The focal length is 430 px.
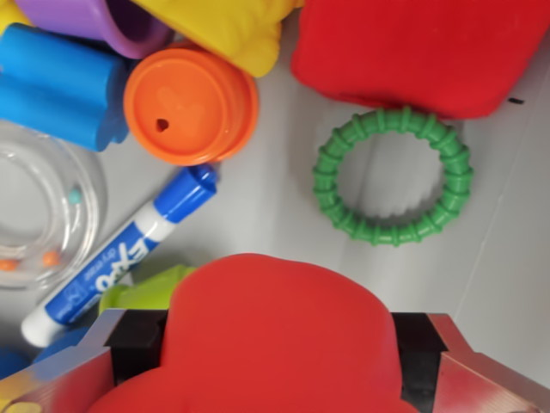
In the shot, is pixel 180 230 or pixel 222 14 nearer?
pixel 222 14

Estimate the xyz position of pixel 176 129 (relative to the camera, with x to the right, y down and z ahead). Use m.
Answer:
(-0.039, -0.029, 0.161)

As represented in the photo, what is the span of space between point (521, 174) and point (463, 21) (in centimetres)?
7.1

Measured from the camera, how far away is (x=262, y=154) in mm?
194

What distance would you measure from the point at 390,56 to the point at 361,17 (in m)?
0.018

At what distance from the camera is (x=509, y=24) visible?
0.451 feet

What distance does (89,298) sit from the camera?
204mm

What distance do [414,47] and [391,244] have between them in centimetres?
8.6

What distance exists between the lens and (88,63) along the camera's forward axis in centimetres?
15.4

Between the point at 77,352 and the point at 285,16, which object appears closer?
the point at 77,352

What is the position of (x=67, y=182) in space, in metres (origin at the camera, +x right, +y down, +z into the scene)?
(-0.094, -0.011, 0.193)

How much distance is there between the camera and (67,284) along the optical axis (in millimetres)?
205

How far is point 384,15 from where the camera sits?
5.52 inches

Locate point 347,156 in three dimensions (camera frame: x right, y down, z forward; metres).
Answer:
(0.029, -0.023, 0.190)

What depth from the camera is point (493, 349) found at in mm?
189

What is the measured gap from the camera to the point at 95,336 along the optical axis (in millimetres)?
99

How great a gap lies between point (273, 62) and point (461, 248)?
11.4 cm

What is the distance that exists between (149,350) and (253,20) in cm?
11.5

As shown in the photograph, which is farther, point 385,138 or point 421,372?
point 385,138

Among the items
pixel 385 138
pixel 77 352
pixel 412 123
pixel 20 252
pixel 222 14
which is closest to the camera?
pixel 77 352

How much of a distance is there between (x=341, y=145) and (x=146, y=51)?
0.269 ft

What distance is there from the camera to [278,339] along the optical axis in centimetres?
8.6

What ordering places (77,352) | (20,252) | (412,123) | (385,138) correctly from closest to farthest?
(77,352) < (412,123) < (385,138) < (20,252)
